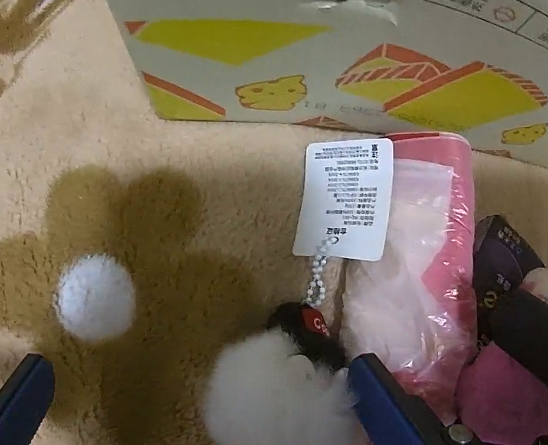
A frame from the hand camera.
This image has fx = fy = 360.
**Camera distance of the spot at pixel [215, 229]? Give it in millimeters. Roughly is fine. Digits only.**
145

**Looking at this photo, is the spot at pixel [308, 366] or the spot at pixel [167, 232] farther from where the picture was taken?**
spot at pixel [167, 232]

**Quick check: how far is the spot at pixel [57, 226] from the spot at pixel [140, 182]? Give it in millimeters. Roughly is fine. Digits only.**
41

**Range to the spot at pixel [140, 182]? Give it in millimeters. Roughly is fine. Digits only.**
148

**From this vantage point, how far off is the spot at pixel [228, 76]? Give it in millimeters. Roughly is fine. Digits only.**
124

